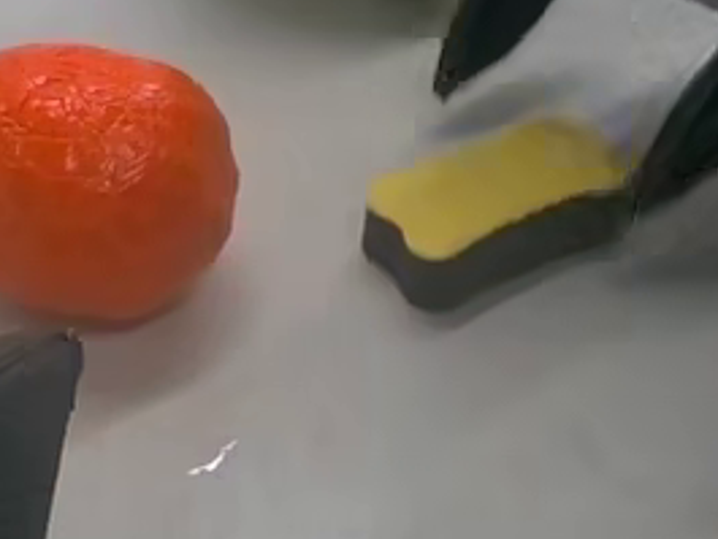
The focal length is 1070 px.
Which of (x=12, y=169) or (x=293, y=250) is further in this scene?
(x=293, y=250)

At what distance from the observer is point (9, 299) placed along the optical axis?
245 millimetres

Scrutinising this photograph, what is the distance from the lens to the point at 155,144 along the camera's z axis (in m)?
0.236

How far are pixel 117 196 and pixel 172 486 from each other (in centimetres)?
6.4

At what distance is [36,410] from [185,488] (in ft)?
0.483

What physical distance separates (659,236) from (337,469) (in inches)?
4.73

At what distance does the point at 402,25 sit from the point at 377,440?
0.173m

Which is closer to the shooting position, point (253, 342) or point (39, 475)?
point (39, 475)

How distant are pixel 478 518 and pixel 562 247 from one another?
3.43 inches

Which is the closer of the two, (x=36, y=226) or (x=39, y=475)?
(x=39, y=475)

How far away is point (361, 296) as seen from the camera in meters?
0.276

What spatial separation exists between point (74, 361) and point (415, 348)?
170 mm

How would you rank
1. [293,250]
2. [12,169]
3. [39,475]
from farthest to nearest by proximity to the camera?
[293,250]
[12,169]
[39,475]

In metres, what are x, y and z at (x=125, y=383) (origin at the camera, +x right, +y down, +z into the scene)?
(-0.055, 0.027, 0.251)

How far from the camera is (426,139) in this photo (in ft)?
1.060

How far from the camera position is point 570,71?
13.90 inches

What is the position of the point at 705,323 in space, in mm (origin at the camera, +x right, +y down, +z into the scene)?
(90, 14, 276)

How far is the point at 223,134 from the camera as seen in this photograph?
258 millimetres

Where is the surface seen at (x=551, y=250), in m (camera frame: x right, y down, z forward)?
(0.051, -0.005, 0.285)

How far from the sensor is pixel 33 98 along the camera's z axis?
233 mm

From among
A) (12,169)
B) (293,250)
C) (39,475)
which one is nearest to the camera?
(39,475)

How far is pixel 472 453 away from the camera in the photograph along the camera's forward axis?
24.2 cm

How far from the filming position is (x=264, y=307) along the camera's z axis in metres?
0.272
